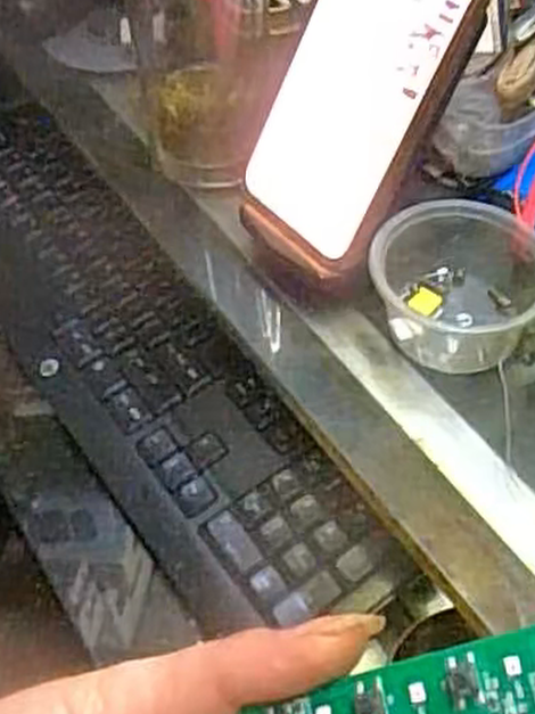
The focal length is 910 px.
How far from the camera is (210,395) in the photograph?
0.512 meters

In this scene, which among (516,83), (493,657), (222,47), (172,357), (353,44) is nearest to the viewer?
(493,657)

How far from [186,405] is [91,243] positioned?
0.141 m

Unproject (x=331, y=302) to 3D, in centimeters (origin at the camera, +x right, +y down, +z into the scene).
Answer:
(2.9, -2.5, 41.0)

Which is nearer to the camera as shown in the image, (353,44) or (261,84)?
(353,44)

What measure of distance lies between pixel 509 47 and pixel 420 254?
114 mm

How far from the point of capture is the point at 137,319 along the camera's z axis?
1.790 feet

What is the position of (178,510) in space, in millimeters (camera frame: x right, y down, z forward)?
(-45, 79, 482)

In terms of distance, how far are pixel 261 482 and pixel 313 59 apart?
0.215 meters

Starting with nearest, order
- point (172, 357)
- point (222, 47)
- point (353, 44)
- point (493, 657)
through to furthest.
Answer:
1. point (493, 657)
2. point (353, 44)
3. point (222, 47)
4. point (172, 357)

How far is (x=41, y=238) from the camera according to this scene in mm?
599

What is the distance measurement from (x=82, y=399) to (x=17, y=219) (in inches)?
6.04

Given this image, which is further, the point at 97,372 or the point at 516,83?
the point at 97,372

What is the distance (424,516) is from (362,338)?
9.0 centimetres

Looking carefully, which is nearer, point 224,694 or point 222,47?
point 224,694

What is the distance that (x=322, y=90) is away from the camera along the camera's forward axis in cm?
39.9

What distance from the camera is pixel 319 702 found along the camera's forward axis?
0.208 m

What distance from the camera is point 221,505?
1.565 ft

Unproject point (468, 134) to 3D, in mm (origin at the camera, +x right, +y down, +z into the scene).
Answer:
(97, -108, 428)

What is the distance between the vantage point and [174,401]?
0.515 meters

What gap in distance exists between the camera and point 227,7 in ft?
1.466

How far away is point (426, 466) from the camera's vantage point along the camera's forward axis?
1.184 feet

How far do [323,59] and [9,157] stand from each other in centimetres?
31.9
